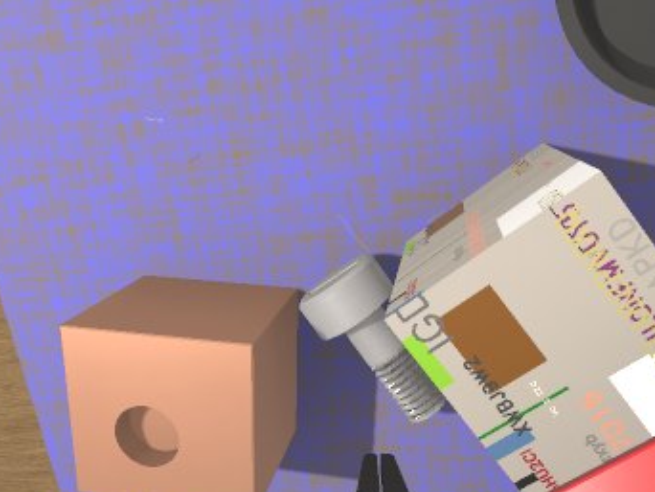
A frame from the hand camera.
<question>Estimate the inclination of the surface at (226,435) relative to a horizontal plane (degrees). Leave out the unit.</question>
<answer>0</answer>
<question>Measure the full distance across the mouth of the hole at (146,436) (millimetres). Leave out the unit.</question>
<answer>21</answer>
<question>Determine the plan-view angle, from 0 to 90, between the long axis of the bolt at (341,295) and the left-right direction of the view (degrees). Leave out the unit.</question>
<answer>53</answer>
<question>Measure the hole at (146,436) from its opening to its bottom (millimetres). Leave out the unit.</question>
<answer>9</answer>
